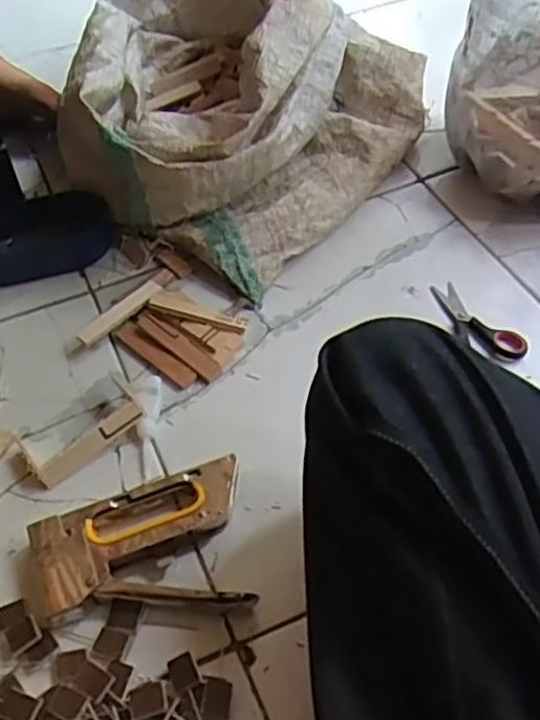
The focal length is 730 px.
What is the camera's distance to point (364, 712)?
1.368 ft

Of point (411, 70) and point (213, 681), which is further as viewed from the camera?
point (411, 70)

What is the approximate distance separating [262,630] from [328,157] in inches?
20.27

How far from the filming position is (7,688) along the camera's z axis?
0.502m

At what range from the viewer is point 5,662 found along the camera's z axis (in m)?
0.514

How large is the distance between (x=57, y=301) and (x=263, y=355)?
22.8 centimetres

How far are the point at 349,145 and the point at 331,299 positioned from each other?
0.200m

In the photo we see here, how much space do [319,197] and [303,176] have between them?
0.041 metres

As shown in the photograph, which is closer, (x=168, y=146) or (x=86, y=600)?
(x=86, y=600)

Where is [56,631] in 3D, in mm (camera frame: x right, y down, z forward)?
(-156, 198, 531)

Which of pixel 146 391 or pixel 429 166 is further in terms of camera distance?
pixel 429 166

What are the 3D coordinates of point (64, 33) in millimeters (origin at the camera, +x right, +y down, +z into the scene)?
(-319, -508, 1121)

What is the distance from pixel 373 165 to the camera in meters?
0.814

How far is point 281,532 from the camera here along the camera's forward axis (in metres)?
0.585

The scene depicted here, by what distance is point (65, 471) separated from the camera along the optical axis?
619 millimetres

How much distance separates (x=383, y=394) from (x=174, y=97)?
65.2cm

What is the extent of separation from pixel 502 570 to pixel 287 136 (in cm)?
49.3

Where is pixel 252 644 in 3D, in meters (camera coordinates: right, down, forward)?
(-0.013, 0.205, 0.533)

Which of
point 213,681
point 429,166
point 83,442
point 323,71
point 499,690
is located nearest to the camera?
point 499,690

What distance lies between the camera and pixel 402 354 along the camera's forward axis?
1.483 feet

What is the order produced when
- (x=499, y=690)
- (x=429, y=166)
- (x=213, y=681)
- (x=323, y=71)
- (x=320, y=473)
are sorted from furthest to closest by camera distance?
(x=429, y=166) > (x=323, y=71) > (x=213, y=681) > (x=320, y=473) > (x=499, y=690)

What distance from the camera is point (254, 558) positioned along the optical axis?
57.3 centimetres

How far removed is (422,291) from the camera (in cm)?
74.5
